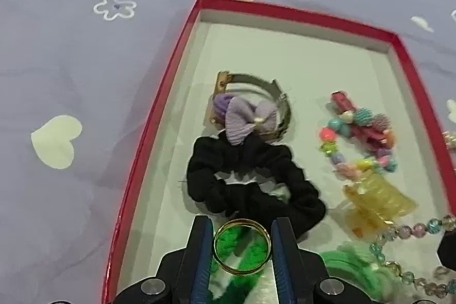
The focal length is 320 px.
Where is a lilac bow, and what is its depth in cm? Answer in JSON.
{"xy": [242, 117], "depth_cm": 20.1}
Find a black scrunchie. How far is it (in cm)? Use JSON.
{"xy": [214, 154], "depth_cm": 18.9}
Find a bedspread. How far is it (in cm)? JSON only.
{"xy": [16, 71], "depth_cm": 20.8}
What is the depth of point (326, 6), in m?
0.338
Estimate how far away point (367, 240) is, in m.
0.184
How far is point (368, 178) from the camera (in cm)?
17.9
